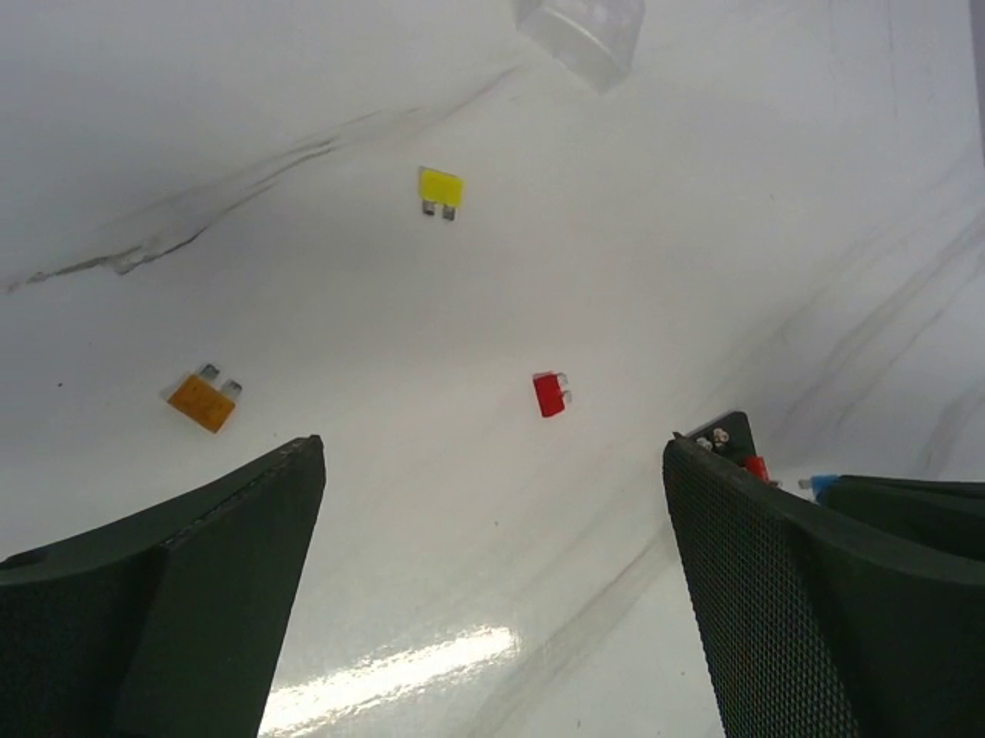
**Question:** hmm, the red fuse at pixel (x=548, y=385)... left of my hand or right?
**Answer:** Right.

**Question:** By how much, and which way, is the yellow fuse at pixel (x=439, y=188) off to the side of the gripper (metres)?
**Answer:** Left: 0.017m.

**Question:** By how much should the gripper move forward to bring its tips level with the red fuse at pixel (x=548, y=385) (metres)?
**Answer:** 0.095m.

